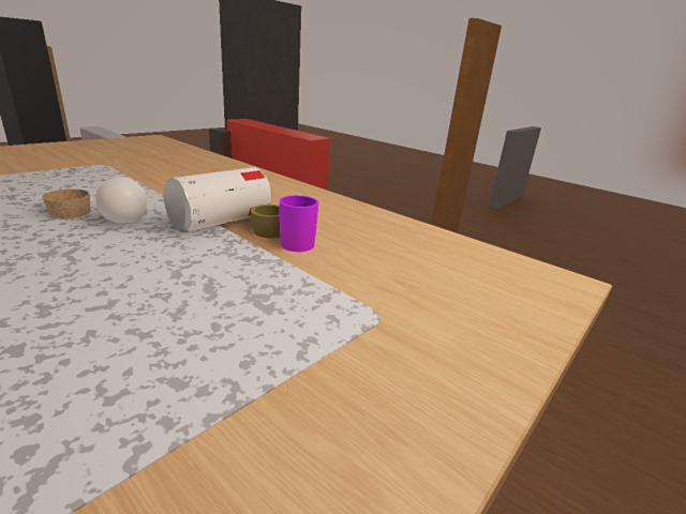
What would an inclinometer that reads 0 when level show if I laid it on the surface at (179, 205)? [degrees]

89°.

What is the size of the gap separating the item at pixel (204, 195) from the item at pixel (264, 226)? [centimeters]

0.5 centimeters.

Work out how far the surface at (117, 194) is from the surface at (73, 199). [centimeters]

7.4 centimeters.

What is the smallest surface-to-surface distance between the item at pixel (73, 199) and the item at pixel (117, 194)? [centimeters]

2.7 centimeters.

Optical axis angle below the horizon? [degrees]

26°.

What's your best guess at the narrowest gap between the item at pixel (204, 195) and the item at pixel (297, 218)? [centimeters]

5.8 centimeters.

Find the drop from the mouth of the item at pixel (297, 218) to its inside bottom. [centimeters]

4.9 centimeters.

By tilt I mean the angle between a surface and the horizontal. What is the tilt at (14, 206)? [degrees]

0°.

